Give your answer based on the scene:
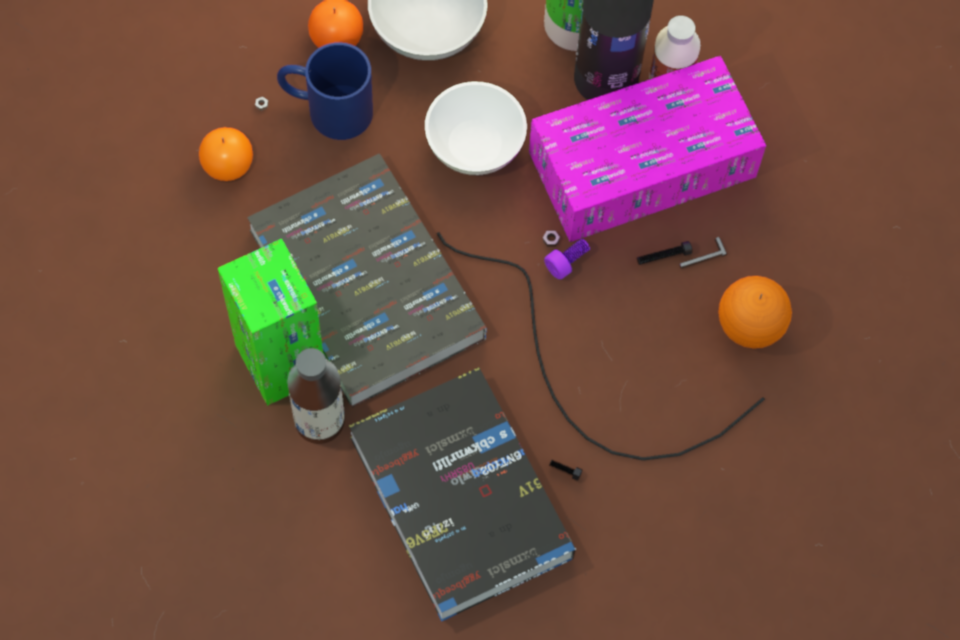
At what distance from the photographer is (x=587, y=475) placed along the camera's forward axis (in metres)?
2.15

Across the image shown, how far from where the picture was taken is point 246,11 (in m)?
2.37

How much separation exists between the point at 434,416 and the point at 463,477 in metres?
0.07

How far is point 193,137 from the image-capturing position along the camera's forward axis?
90.44 inches

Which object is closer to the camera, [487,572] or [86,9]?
[487,572]

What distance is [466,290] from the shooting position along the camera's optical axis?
2228 mm

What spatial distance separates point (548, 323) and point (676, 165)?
22.4 cm

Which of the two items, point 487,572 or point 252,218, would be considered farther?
point 252,218

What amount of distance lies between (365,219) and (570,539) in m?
0.43

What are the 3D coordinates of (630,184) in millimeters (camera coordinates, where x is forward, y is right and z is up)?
(2198, 165, 148)

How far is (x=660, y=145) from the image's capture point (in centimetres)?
221.9

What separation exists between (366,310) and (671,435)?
0.36 metres

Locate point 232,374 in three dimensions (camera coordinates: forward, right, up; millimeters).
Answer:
(2183, -269, -59)

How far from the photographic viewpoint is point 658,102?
88.19 inches

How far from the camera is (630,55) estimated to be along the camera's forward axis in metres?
2.23

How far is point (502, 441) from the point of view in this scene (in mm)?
2121
